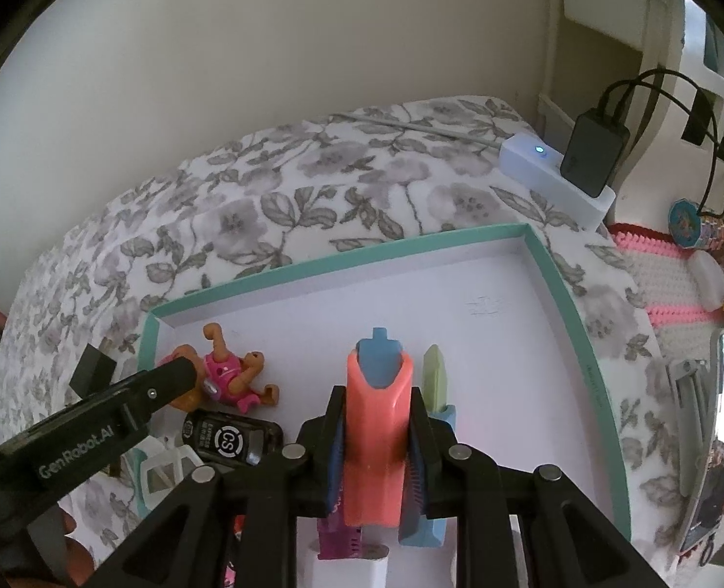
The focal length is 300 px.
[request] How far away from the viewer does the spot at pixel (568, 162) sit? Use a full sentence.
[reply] The distance from the camera to the spot at pixel (568, 162) is 0.187 m.
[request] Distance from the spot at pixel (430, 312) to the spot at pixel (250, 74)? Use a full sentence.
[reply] Between the spot at pixel (250, 74) and the spot at pixel (430, 312), the distance is 0.410 m.
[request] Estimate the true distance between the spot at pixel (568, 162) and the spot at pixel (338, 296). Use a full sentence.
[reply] The vector from the spot at pixel (568, 162) to the spot at pixel (338, 296) has a length of 0.217 m.
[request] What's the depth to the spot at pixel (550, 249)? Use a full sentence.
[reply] The distance between the lens and the spot at pixel (550, 249) is 0.202 m.
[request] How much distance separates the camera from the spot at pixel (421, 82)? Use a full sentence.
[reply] From where the picture was taken, the spot at pixel (421, 82) is about 0.356 m away.
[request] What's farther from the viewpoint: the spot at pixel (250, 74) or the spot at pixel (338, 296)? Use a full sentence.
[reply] Of the two, the spot at pixel (250, 74) and the spot at pixel (338, 296), the farther is the spot at pixel (250, 74).
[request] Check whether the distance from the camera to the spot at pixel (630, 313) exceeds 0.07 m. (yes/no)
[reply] Yes.
